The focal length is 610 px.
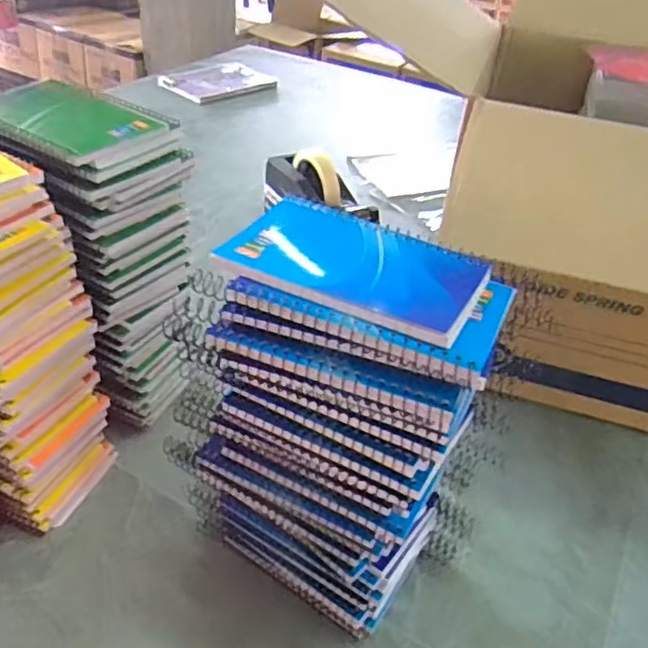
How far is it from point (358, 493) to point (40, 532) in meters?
0.279

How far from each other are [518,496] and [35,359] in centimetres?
40.4

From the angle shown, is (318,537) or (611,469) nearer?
(318,537)

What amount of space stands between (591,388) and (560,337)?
0.067 meters

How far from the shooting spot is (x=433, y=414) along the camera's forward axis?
28.0 cm

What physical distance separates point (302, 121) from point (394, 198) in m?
0.365

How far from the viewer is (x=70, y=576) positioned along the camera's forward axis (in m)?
0.461

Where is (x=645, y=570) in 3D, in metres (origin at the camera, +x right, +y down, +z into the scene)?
(0.262, 0.201, 0.501)

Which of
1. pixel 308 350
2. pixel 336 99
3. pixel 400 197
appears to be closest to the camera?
pixel 308 350

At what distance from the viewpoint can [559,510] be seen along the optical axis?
21.15 inches

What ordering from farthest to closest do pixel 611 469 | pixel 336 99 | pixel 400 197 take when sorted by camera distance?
pixel 336 99 → pixel 400 197 → pixel 611 469

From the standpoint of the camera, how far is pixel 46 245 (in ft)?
1.304

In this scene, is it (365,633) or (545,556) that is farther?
(545,556)

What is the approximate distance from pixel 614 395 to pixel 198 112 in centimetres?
103.7

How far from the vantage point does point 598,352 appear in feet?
1.935

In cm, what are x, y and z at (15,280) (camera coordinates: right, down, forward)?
(-19.3, -2.7, 38.4)

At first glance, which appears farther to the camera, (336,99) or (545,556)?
(336,99)

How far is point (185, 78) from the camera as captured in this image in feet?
4.725

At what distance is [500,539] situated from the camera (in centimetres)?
50.1

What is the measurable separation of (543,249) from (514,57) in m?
0.429

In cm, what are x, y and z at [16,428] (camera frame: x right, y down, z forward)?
(-21.6, 7.3, 43.1)

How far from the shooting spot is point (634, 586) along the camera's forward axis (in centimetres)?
48.9

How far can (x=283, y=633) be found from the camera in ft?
1.427
